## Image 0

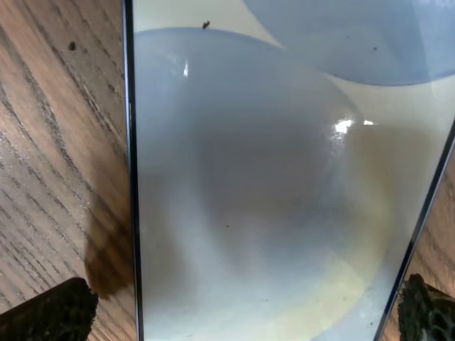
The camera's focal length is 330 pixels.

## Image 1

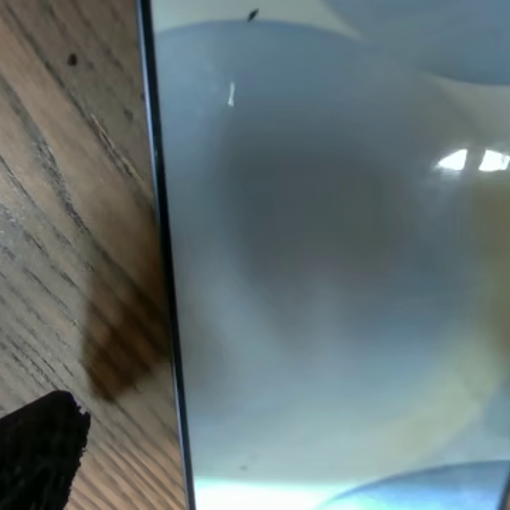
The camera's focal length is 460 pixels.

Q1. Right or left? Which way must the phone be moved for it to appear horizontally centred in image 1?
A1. left

